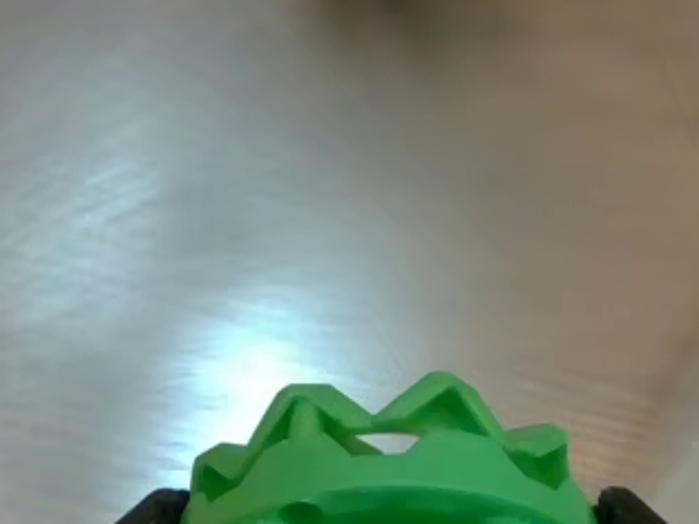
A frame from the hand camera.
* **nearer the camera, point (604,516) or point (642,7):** Point (604,516).
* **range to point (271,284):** 194 millimeters.
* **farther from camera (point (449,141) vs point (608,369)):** Point (608,369).
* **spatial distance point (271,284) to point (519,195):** 69 millimeters.
